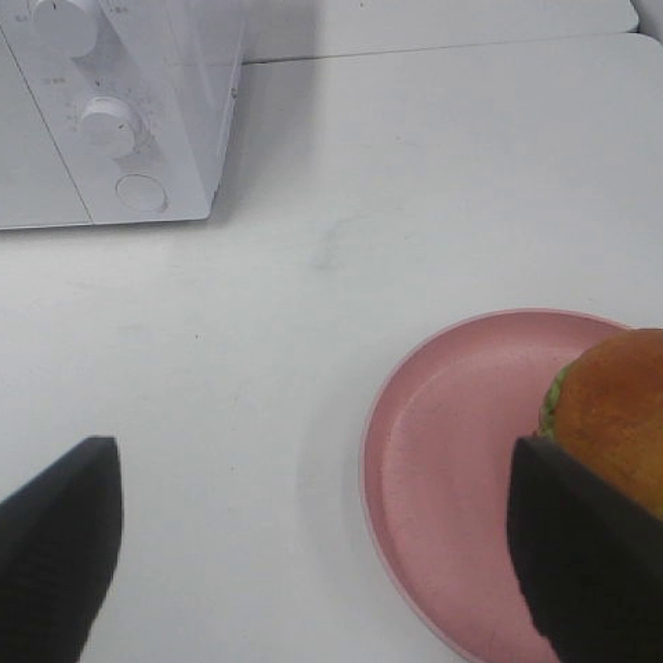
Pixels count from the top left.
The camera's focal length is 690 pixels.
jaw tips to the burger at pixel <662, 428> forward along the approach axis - 5.9 in
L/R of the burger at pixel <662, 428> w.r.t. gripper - right
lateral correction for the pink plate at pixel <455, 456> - right: 3.3 in
